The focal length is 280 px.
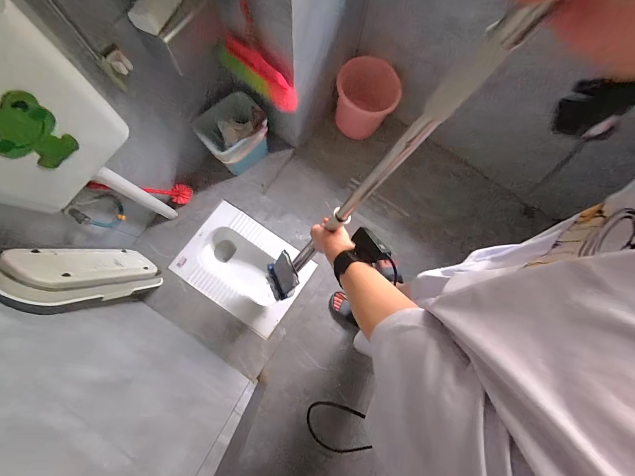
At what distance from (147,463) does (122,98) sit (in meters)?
1.096

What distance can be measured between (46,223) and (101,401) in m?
0.693

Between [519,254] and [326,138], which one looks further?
[326,138]

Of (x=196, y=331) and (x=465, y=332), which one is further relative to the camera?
(x=196, y=331)

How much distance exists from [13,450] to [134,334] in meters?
0.553

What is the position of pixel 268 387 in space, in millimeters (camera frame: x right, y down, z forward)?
(-221, 679, 1250)

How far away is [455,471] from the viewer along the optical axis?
158mm

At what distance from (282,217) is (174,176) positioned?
0.513 m

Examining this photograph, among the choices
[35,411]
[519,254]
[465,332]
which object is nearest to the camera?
[465,332]

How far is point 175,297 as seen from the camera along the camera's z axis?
119.7 centimetres

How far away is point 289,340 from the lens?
1281mm

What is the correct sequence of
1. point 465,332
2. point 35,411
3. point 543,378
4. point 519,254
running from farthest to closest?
1. point 35,411
2. point 519,254
3. point 465,332
4. point 543,378

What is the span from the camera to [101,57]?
69.2 cm

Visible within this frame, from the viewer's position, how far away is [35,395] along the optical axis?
499 mm

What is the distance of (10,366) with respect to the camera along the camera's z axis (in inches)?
20.11

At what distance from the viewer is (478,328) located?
0.223 meters

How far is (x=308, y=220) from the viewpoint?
1.393m

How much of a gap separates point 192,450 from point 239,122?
3.874 feet

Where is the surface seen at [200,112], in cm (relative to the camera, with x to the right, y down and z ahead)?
(-48.6, -52.0, 114.4)

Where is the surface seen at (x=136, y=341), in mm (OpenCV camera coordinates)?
(-591, 339, 903)

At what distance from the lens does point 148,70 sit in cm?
96.7

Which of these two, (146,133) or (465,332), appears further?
(146,133)

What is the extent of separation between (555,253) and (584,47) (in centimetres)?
17.8
